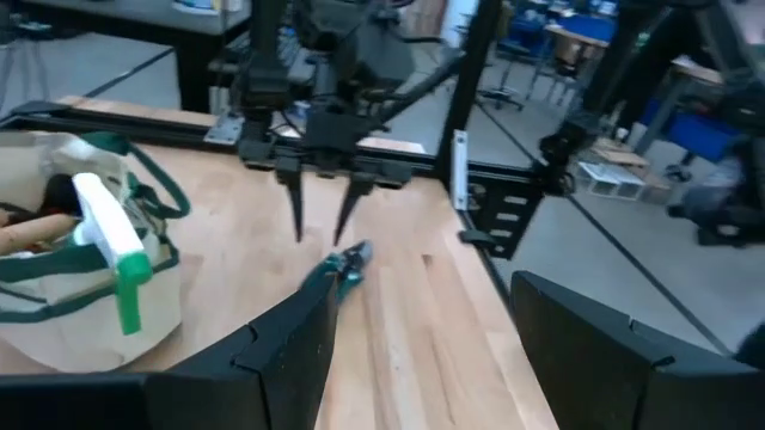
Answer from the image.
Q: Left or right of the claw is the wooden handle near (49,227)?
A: Left, no doubt.
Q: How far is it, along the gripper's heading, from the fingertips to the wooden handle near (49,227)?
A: It's 16.7 centimetres.
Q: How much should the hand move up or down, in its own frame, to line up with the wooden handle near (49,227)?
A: Go 4.7 centimetres down.
